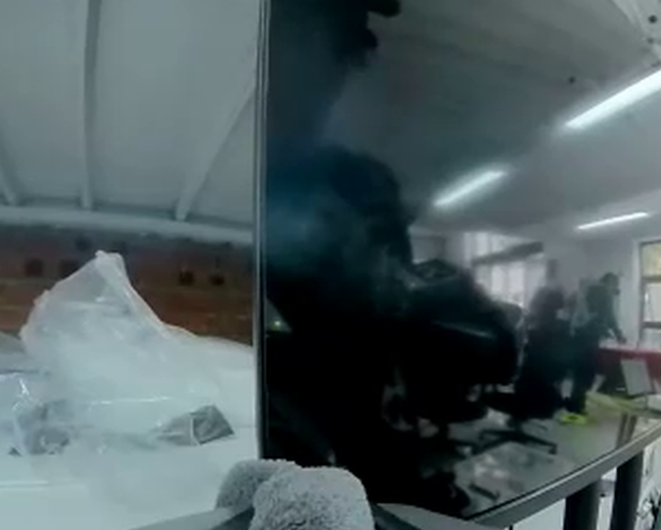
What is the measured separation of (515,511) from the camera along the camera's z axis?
0.434 ft

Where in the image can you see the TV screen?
(493,180)

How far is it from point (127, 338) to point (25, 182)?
21.57 inches

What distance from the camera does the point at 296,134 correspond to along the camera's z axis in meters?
0.125

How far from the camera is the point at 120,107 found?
409 millimetres

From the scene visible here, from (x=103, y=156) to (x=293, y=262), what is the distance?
567mm

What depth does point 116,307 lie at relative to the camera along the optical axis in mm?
252

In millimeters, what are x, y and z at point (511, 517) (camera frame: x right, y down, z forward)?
(98, 126, 131)

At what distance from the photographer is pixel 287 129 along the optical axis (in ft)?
0.407

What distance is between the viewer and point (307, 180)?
123mm

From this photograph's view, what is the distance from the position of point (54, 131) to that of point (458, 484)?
2.071 ft

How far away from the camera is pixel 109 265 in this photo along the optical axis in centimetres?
25.0

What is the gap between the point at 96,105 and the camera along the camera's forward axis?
1.281ft

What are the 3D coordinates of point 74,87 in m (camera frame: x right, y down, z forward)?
(-0.312, -0.241, 0.348)
